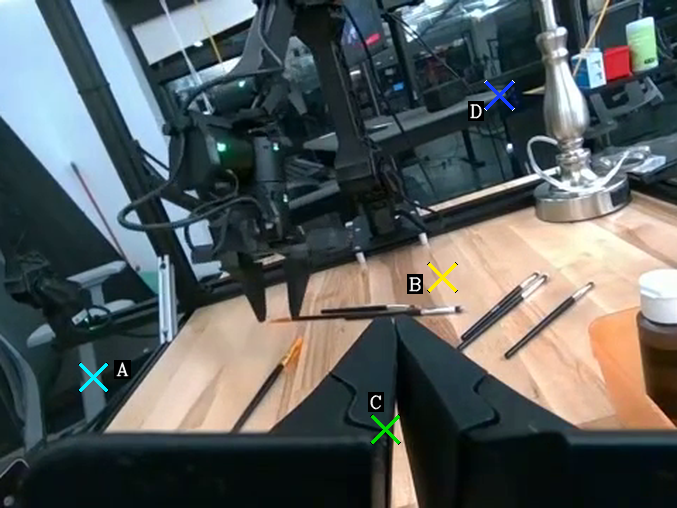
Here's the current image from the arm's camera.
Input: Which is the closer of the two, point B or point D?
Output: point B
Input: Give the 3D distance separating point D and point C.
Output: about 1.297 meters
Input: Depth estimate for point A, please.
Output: about 1.270 meters
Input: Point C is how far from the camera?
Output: about 0.058 meters
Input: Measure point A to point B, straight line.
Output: about 1.093 meters
